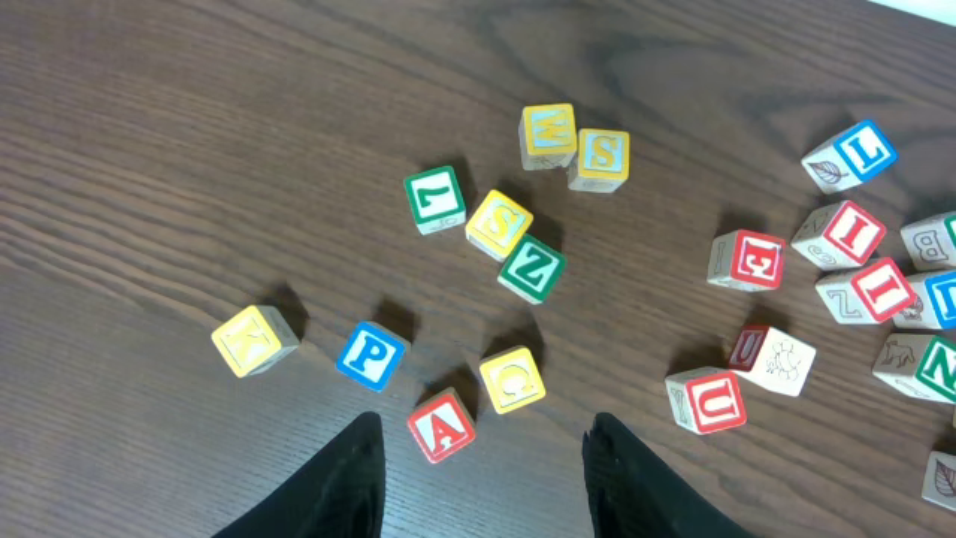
Q1. With the gripper at the image centre, which of its sides is less likely to bump the white picture cube seen at (838,238), right or left?
A1. left

Q2. If this photo were flipped horizontally, which side would the white picture cube seen at (838,238) be on, left or right?
A2. left

